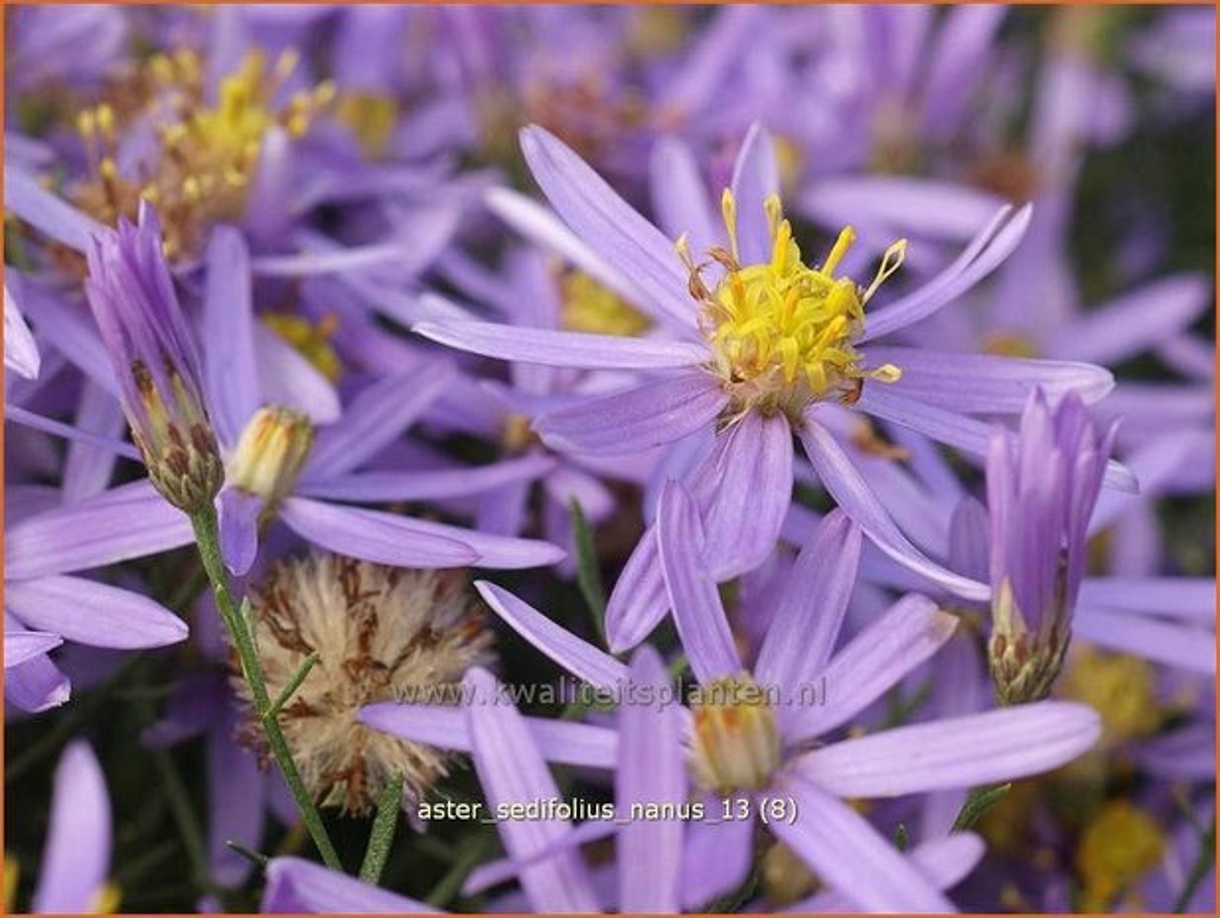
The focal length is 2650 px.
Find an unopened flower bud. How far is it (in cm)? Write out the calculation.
Position in the image: (152, 362)
Endpoints: (121, 220), (196, 508)
Span in pixels = √((196 − 121)² + (508 − 220)²) = 298 px
Physical span ≈ 1.1 cm
Depth = focal length × physical span / span in pixels = 2650 × 1.1 / 298 = 9.8 cm
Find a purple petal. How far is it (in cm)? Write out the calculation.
Position in the image: (956, 753)
Endpoints: (806, 776), (1098, 725)
Span in pixels = √((1098 − 806)² + (776 − 725)²) = 296 px
Physical span ≈ 1.1 cm
Depth = focal length × physical span / span in pixels = 2650 × 1.1 / 296 = 9.8 cm
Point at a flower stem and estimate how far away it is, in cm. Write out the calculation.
Position in the image: (255, 678)
Endpoints: (196, 516), (330, 867)
Span in pixels = √((330 − 196)² + (867 − 516)²) = 376 px
Physical span ≈ 1.4 cm
Depth = focal length × physical span / span in pixels = 2650 × 1.4 / 376 = 9.9 cm
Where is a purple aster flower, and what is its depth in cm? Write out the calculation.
Position in the image: (761, 366)
Endpoints: (423, 324), (1098, 395)
Span in pixels = √((1098 − 423)² + (395 − 324)²) = 679 px
Physical span ≈ 2.8 cm
Depth = focal length × physical span / span in pixels = 2650 × 2.8 / 679 = 10.9 cm
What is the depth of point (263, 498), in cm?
11.0
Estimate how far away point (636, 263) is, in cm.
10.9
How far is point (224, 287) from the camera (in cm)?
11.8
